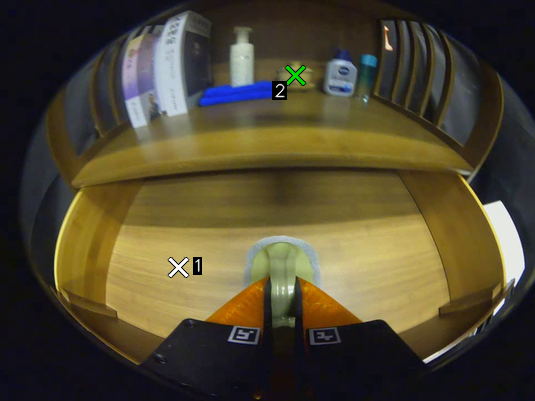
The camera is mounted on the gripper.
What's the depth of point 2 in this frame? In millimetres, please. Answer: ~256 mm
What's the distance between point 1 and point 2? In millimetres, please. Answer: ~391 mm
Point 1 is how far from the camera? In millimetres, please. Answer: ~187 mm
